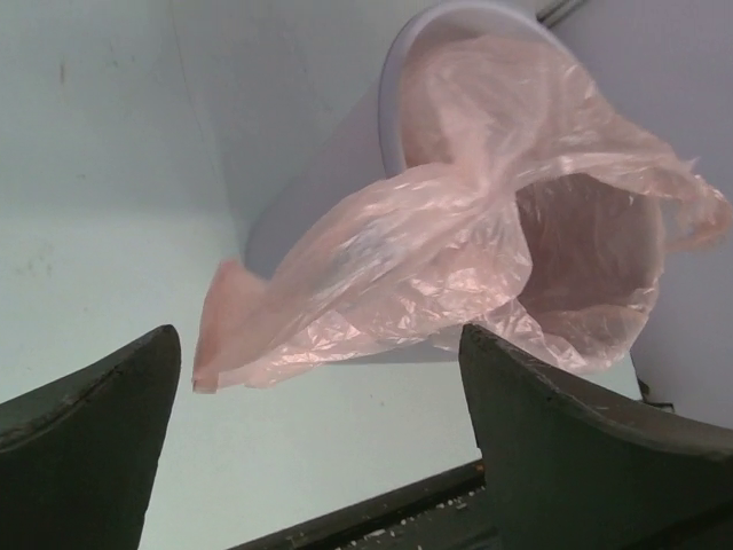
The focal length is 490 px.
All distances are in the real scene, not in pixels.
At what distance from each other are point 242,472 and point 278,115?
372 mm

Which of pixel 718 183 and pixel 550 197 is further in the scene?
pixel 718 183

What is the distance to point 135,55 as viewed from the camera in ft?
1.51

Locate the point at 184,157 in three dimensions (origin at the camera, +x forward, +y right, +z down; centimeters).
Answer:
(46.5, -17.7, -11.4)

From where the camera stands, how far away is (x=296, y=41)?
0.58m

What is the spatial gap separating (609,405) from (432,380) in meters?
0.50

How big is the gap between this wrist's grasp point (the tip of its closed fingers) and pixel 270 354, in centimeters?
4.0

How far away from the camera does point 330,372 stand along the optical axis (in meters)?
0.50

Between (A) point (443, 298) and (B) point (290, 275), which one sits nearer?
(B) point (290, 275)

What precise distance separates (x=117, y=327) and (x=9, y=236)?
0.358 ft

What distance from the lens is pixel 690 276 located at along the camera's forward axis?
0.83 meters

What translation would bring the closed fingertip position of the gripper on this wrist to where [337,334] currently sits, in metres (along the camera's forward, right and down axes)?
(0.053, 0.002, 0.006)

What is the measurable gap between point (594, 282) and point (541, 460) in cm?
31.2

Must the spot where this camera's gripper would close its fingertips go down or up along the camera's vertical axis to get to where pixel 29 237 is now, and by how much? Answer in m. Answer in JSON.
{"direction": "up", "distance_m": 0.048}

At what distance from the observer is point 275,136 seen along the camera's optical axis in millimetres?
532

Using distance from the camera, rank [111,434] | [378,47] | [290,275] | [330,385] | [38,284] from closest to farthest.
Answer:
[111,434] → [290,275] → [38,284] → [330,385] → [378,47]

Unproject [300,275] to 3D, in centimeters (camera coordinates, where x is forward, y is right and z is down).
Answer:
(18.2, -2.5, 0.0)

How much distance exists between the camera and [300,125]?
555 millimetres

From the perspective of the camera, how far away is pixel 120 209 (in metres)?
0.42

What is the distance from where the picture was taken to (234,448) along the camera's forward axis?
1.408 ft

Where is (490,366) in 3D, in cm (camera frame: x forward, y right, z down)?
(12.5, 3.1, 2.3)

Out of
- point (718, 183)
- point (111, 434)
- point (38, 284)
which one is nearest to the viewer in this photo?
point (111, 434)

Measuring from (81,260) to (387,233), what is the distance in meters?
0.32

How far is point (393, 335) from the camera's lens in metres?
0.22

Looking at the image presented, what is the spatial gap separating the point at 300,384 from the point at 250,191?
20.1 centimetres

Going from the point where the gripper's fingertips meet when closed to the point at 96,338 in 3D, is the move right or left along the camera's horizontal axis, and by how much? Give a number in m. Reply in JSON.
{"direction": "left", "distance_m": 0.207}

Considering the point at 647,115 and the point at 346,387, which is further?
the point at 647,115
